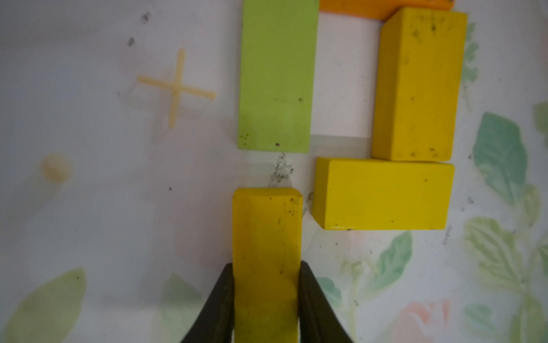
Q: Please find the distance between the green block at pixel x=276, y=75 and the gripper's fingertips.
A: Around 8.7 centimetres.
Q: Please find the distance between the yellow block at pixel x=267, y=237 and the gripper's fingertips.
A: Around 2.9 centimetres.
